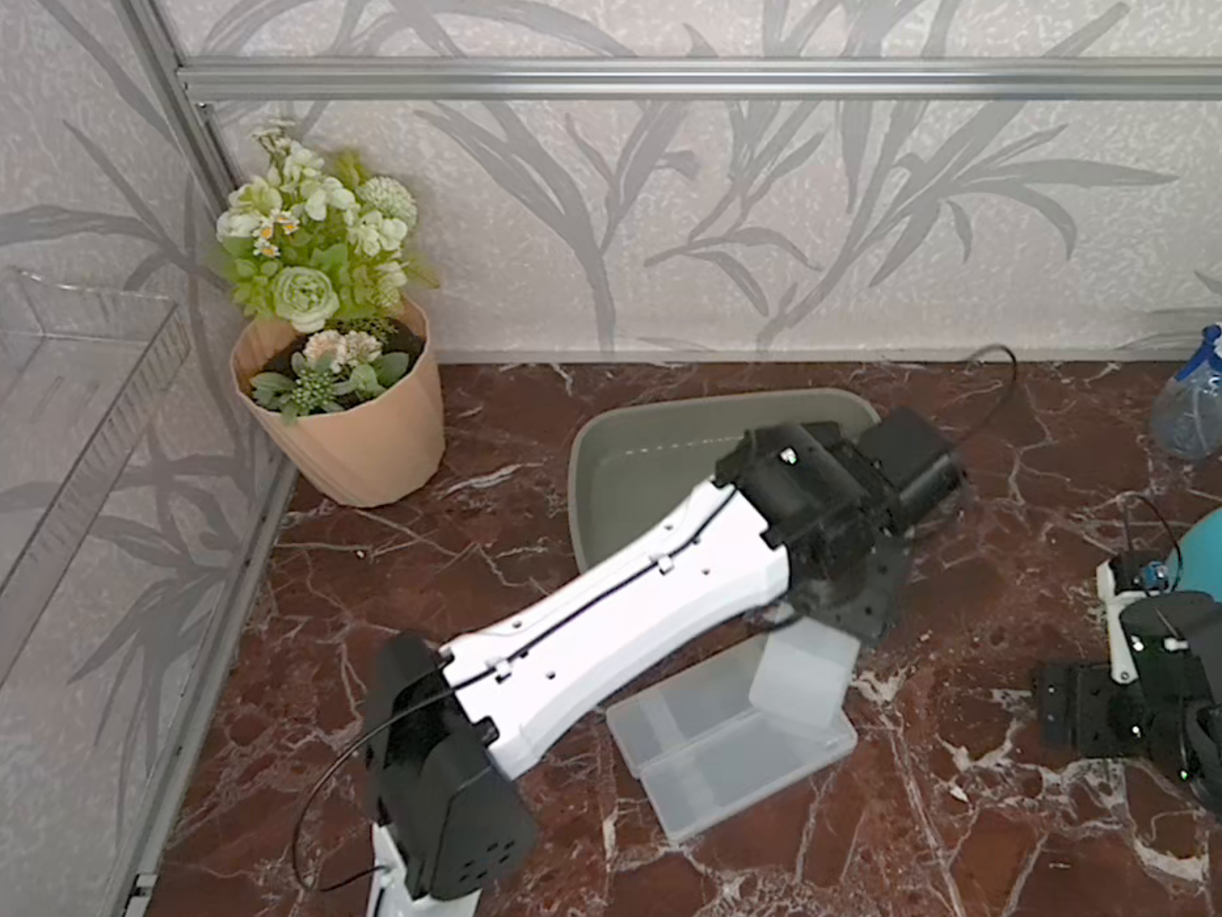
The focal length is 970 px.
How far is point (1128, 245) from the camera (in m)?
1.161
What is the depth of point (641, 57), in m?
0.969
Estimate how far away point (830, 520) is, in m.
0.514
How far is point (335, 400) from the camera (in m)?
0.957
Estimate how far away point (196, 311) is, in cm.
103.6
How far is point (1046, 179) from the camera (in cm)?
108.7
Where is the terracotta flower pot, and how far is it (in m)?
(369, 453), 0.979 m
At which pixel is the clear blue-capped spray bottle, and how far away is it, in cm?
(1193, 416), 116.4 cm
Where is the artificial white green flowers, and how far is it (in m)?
(316, 253), 0.924 m
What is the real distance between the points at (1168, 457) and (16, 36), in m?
1.202
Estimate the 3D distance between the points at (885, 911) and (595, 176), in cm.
78.9
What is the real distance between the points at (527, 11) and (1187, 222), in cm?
77.6
